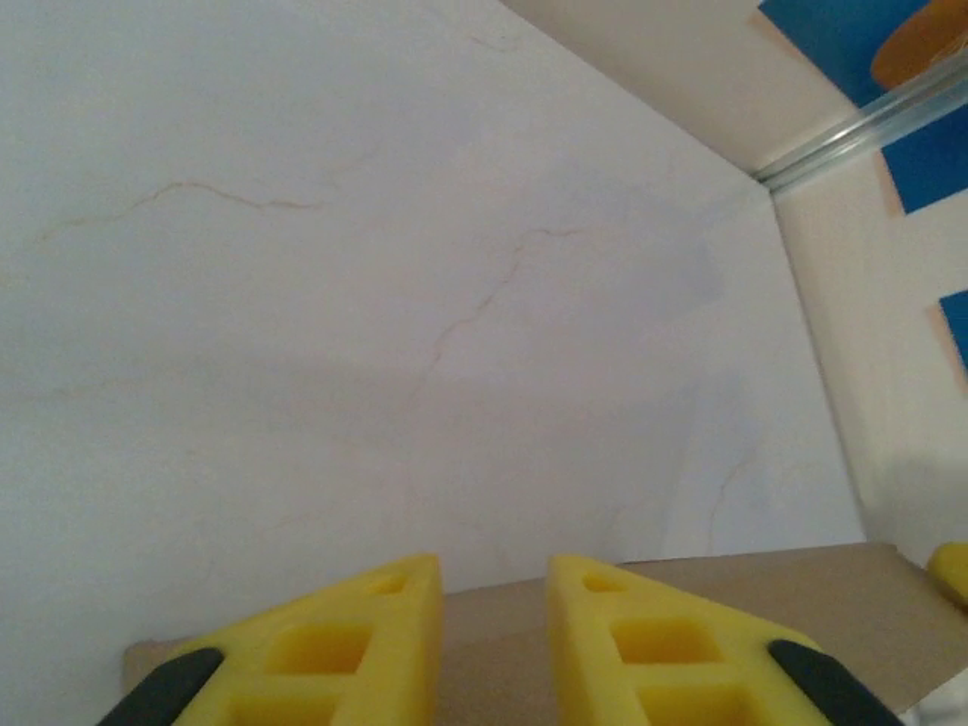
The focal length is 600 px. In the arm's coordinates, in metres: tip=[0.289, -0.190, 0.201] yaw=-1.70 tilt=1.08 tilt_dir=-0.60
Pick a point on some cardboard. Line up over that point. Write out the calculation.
Cardboard: at (858, 598)
Spot straight below the gripper: (178, 624)
Offset right in the picture: about 0.191 m
Offset up in the picture: about 0.007 m
Picture right, in the arm's axes = (cos(yaw), sin(yaw)) = (cos(-1.70), sin(-1.70)) = (-0.129, -0.992)
Picture up, in the arm's axes = (-sin(yaw), cos(yaw)) = (0.992, -0.129)
Move = offset right * picture right + offset up * picture up = 0.191 * (-0.129, -0.992) + 0.007 * (0.992, -0.129) = (-0.018, -0.190) m
Target = tip + move = (0.289, -0.190) + (-0.018, -0.190) = (0.271, -0.380) m
Distance to move = sqrt((-0.018)^2 + (-0.190)^2) = 0.191 m
Already lined up (within 0.02 m)? 0.191 >= 0.02, so no
